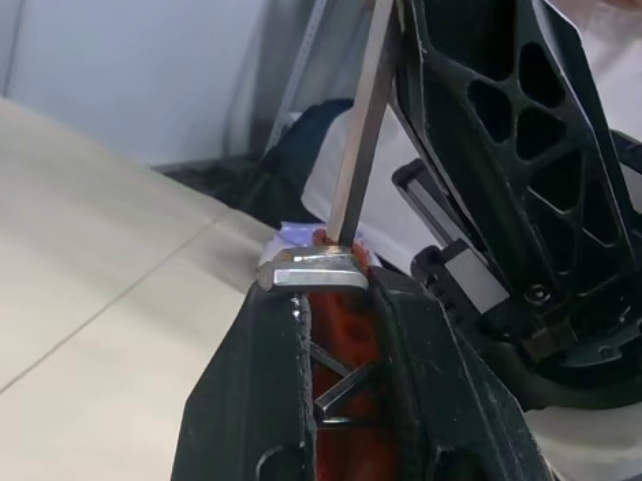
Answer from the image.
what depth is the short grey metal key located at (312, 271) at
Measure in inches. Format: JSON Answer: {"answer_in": 3}
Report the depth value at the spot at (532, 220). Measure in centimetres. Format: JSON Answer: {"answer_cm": 9}
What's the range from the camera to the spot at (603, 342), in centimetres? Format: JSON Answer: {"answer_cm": 10}
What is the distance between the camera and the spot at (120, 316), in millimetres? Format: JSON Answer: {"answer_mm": 403}
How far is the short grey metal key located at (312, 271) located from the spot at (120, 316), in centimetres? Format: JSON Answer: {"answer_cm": 35}
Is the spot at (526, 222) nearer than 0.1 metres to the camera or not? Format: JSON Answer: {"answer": true}
